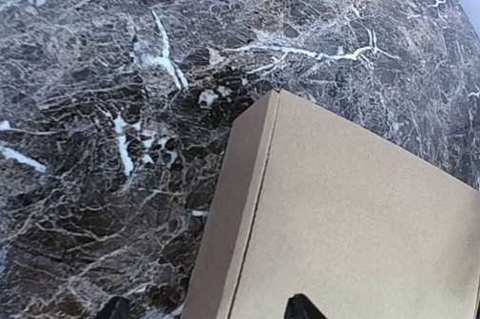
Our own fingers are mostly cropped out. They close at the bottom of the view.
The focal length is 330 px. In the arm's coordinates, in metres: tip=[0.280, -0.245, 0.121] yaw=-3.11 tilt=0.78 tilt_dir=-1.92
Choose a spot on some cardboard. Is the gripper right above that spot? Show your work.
Cardboard: at (326, 213)
Where the gripper would land: (151, 274)
Error right in the picture ≈ 0.085 m
Error up in the picture ≈ 0.034 m
Picture right, in the arm's axes = (cos(yaw), sin(yaw)) = (cos(-3.11), sin(-3.11)) = (-1.000, -0.032)
Picture up, in the arm's axes = (-sin(yaw), cos(yaw)) = (0.032, -1.000)
Move = error right × picture right + error up × picture up = 0.085 × (-1.000, -0.032) + 0.034 × (0.032, -1.000) = (-0.084, -0.037) m
New position = tip + move = (0.280, -0.245) + (-0.084, -0.037) = (0.196, -0.282) m
Length of the move = √((-0.084)² + (-0.037)²) = 0.092 m
Lined up (within 0.02 m)? 0.092 ≥ 0.02, so no
